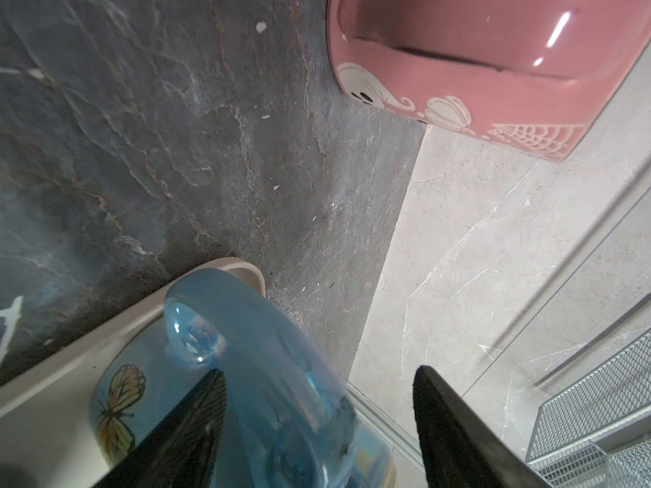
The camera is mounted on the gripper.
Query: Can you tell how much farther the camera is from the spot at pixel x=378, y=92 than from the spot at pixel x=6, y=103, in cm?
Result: 7.4cm.
